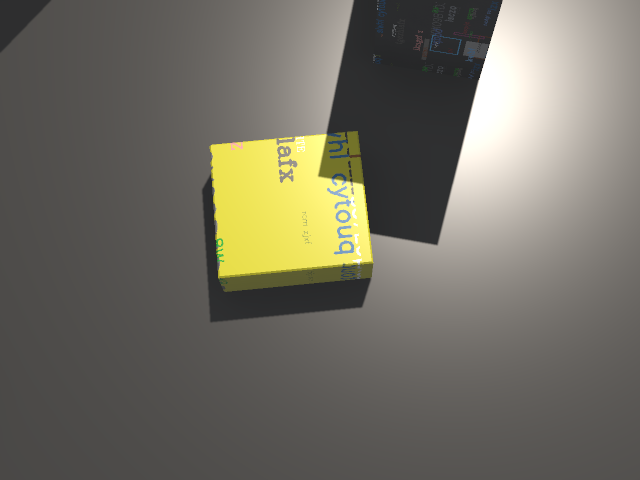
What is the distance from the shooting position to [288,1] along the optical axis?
0.552 m

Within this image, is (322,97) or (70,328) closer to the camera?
(70,328)

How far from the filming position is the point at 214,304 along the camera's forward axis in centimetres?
49.8

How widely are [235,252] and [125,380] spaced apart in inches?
3.37

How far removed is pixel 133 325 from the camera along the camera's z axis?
19.50 inches

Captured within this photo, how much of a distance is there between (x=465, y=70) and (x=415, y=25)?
4.8cm

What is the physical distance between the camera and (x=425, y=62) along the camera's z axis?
0.527m

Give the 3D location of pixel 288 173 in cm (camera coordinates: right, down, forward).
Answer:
(-1.6, -3.4, 49.0)

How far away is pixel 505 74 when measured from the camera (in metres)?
0.535

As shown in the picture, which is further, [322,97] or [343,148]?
[322,97]

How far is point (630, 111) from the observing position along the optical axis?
527mm

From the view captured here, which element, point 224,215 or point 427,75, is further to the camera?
point 427,75

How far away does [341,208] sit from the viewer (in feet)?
1.587

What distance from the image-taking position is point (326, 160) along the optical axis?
492 millimetres

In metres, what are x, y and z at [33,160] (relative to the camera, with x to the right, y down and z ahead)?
(-0.155, -0.043, 0.525)

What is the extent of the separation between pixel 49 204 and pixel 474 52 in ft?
0.781

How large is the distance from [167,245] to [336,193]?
0.094m

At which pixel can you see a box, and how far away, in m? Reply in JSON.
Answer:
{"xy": [290, 211], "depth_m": 0.484}
